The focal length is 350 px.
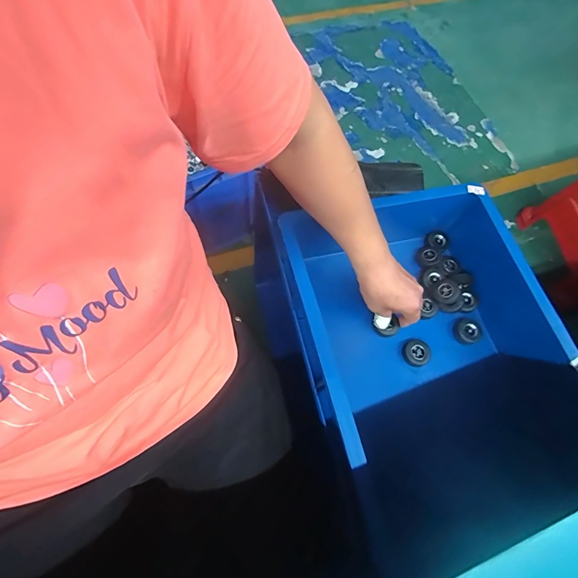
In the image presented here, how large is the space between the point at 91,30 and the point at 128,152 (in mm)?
47

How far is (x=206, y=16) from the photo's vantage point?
0.18 m

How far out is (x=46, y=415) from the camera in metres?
0.21

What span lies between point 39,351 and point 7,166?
9.8 cm

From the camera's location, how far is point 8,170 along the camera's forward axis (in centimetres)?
13.8

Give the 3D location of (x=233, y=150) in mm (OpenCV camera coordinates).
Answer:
(-44, -108, 271)

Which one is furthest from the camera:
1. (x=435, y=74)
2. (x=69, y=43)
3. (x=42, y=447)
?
(x=435, y=74)

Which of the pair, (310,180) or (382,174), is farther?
(382,174)

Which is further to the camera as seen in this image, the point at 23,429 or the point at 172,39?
the point at 23,429

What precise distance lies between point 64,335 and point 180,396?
173 millimetres

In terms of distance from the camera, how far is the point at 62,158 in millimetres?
148

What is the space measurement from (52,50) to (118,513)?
45.2 centimetres

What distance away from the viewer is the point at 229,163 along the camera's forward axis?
28.8cm

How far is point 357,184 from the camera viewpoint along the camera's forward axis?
1.219 ft

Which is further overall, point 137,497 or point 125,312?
point 137,497

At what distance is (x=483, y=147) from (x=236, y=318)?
1.42m

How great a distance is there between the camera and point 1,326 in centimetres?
16.8

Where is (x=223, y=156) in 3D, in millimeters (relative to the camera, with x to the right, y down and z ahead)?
(-53, -106, 276)

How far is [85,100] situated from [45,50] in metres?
0.02

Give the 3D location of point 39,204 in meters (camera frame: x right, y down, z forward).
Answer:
(-0.109, -0.037, 0.151)

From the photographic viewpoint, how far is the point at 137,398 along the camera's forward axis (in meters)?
0.30

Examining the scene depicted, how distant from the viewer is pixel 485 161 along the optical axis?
1.34 m

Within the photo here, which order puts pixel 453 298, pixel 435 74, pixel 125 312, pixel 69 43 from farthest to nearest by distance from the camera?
pixel 435 74 → pixel 453 298 → pixel 125 312 → pixel 69 43
